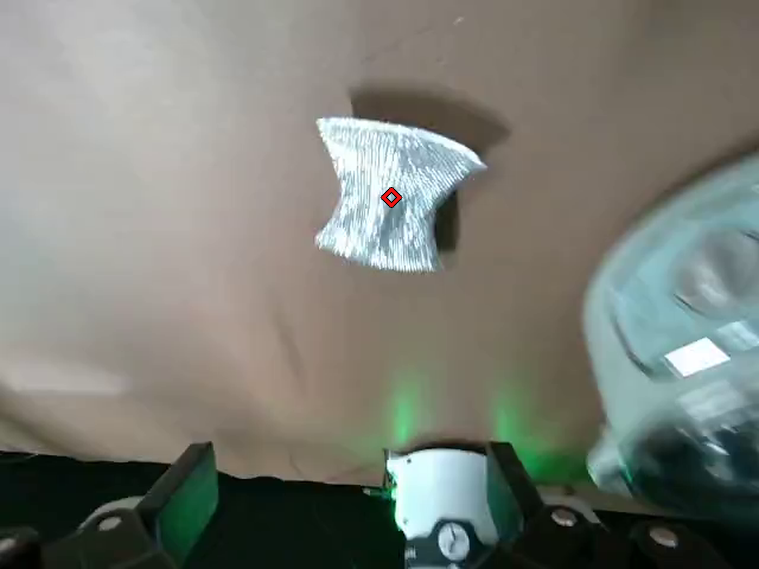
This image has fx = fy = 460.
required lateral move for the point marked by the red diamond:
right
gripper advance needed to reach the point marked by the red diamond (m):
0.13
